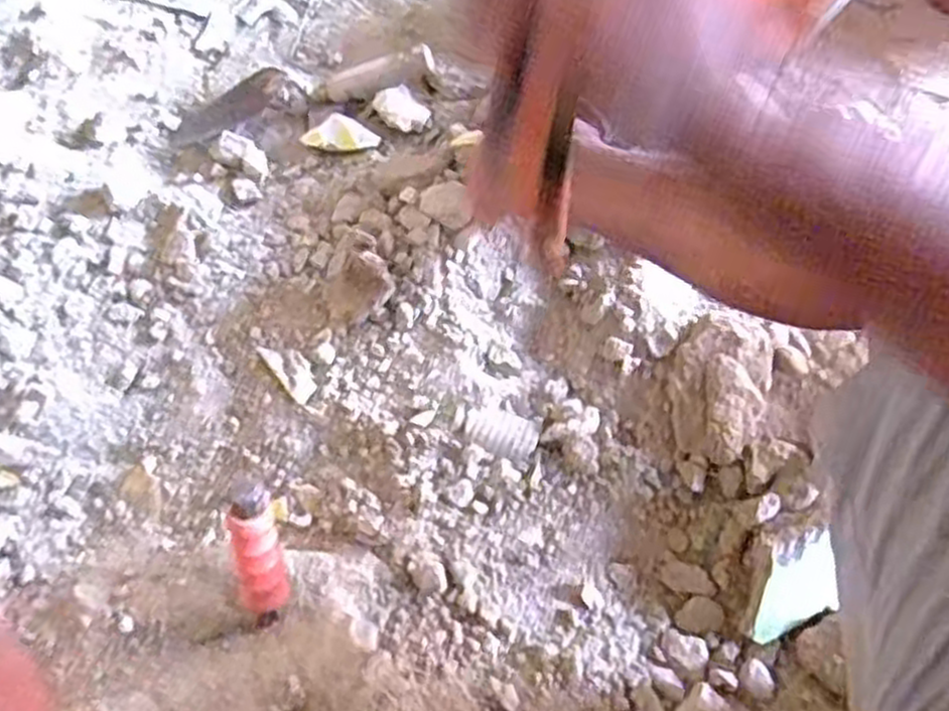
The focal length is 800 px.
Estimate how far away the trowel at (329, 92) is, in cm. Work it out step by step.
Edges: (180, 122), (430, 53)
Physical size ≈ 29.8 cm
Size in the image = √((430 − 180)² + (122 − 53)²) = 259 px
Depth = focal length × physical size / size in the image = 800 × 29.8 / 259 = 92.0 cm
